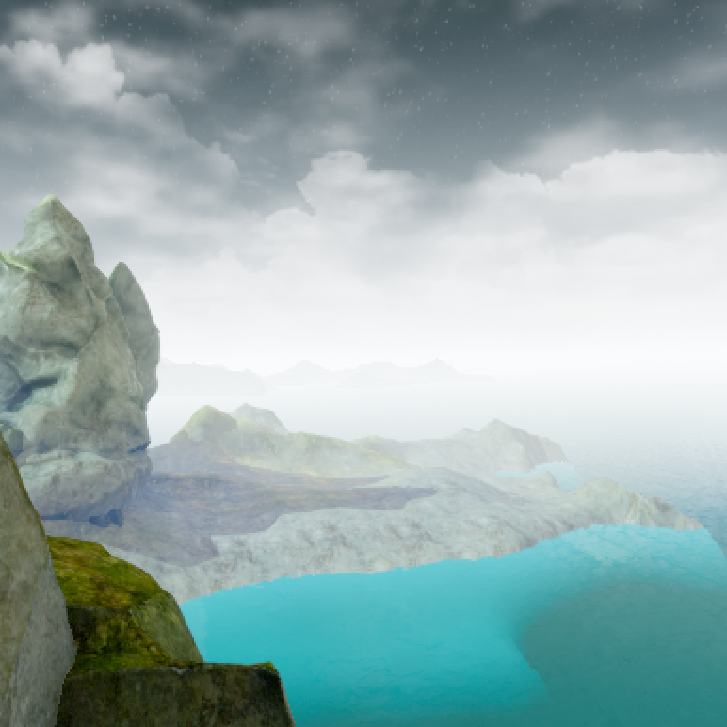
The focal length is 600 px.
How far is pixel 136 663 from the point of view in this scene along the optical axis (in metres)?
9.35

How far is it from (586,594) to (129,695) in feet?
180

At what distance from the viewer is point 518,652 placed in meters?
42.0

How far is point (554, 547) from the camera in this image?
57147mm

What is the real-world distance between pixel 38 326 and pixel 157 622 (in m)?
49.1

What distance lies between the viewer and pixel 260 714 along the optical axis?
10.0m

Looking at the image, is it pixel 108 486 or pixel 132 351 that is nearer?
pixel 108 486

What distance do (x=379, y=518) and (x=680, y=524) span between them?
94.1 ft

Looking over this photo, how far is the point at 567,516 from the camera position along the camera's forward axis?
2413 inches

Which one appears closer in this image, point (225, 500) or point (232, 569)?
point (232, 569)

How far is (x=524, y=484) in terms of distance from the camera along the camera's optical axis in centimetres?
7699

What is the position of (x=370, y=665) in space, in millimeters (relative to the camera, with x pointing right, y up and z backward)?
(193, -18084, -39254)

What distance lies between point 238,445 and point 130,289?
2483cm

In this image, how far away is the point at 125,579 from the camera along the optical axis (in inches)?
463

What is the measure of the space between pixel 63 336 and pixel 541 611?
46.6m

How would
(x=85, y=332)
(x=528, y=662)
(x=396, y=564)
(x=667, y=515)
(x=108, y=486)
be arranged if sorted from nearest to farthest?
(x=528, y=662), (x=108, y=486), (x=396, y=564), (x=85, y=332), (x=667, y=515)

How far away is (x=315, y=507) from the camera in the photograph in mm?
55744

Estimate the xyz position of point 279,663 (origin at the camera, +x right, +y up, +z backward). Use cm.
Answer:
(-520, -1767, -3818)

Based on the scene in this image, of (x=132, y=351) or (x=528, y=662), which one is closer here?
(x=528, y=662)

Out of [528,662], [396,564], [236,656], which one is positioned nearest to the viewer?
[236,656]

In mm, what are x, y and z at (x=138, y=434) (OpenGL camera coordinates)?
(-20685, -6225, -54839)

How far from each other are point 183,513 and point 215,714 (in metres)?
45.7

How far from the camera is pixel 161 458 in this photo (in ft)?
241
